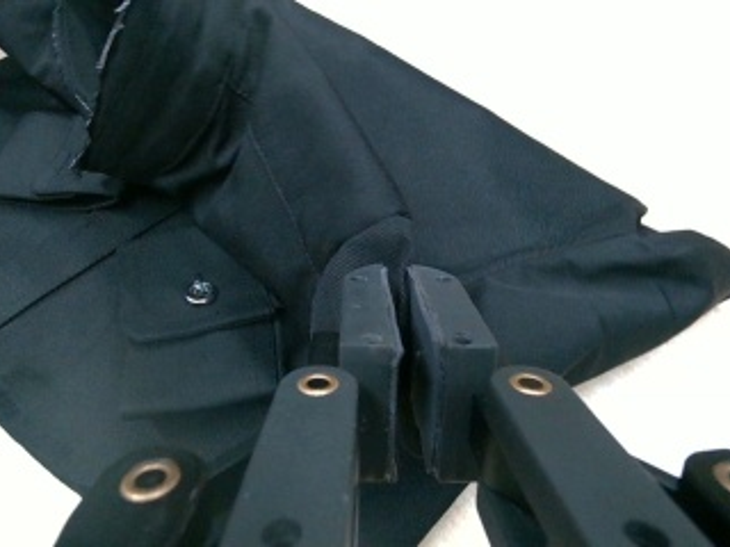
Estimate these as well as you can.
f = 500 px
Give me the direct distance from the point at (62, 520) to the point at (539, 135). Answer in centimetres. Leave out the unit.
24.0
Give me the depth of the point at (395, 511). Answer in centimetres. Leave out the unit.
12.0
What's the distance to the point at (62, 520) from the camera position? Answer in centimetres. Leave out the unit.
14.6
